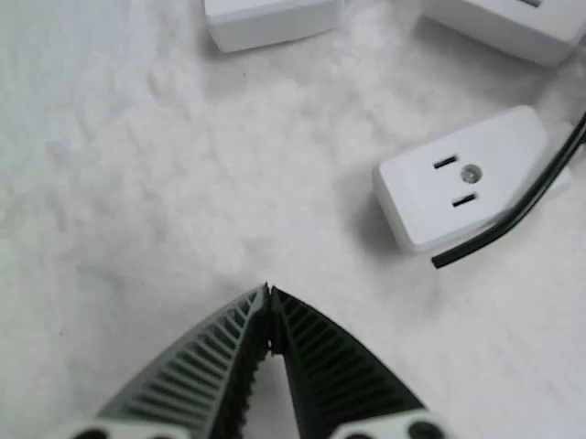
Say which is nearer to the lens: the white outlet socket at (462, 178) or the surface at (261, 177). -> white outlet socket at (462, 178)
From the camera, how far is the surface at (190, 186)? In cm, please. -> 16.1
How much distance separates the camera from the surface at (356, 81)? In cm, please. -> 15.0
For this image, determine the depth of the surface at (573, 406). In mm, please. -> 120
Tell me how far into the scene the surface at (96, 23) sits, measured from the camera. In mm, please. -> 183
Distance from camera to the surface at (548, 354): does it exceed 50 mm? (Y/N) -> Y
